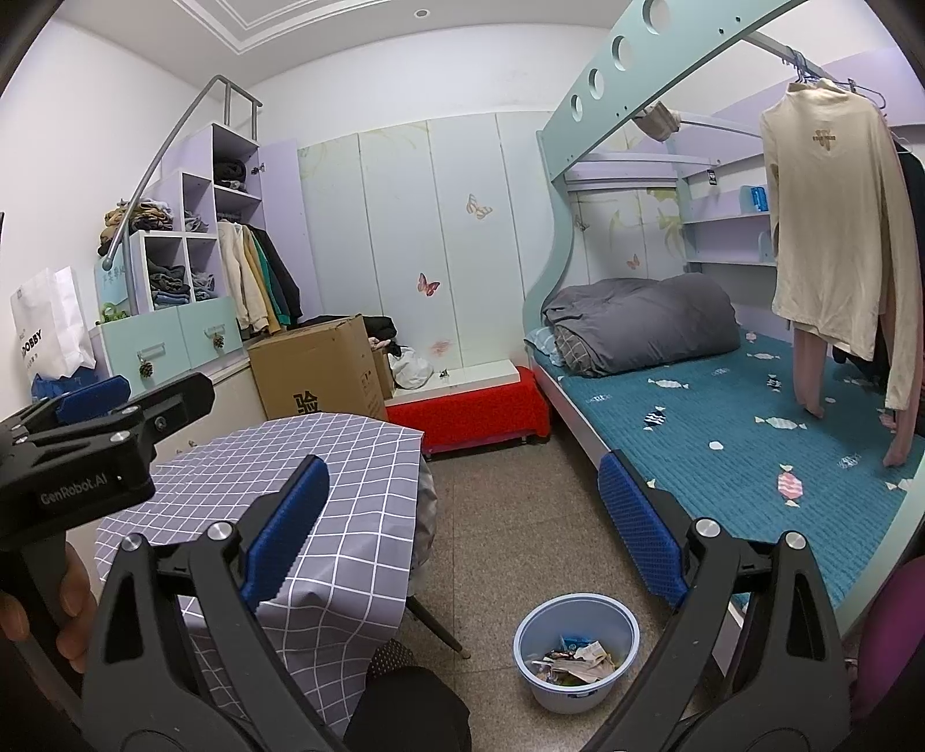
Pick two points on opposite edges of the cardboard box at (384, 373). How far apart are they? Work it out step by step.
Real size ≈ 24.7 cm
Edge pixels: (379, 350), (390, 398)
Size in the image = √((390 - 379)² + (398 - 350)²) = 49 px
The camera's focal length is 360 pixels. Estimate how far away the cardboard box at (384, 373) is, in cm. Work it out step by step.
Depth = focal length · real size / size in the image = 360 · 24.7 / 49 = 181.5 cm
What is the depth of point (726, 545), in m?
0.062
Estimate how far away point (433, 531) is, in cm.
52.7
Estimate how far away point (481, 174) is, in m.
1.824
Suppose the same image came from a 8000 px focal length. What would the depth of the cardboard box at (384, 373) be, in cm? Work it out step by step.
Depth = focal length · real size / size in the image = 8000 · 24.7 / 49 = 4032.7 cm
